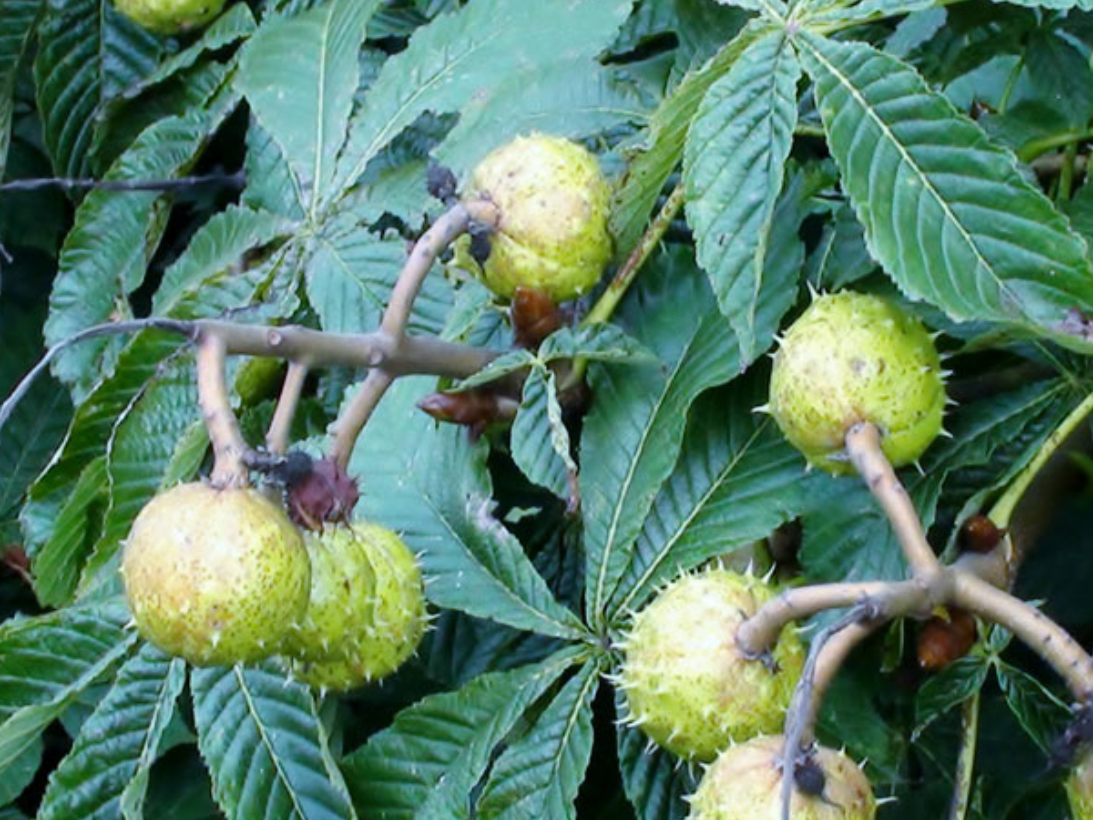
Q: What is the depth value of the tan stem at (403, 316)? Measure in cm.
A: 61.7 centimeters.
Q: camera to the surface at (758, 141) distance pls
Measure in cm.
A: 62.5 centimeters.
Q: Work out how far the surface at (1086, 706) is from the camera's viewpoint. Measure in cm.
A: 57.6 centimeters.
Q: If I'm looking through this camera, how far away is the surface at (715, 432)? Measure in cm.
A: 67.7 centimeters.
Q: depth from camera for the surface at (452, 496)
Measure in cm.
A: 69.8 centimeters.
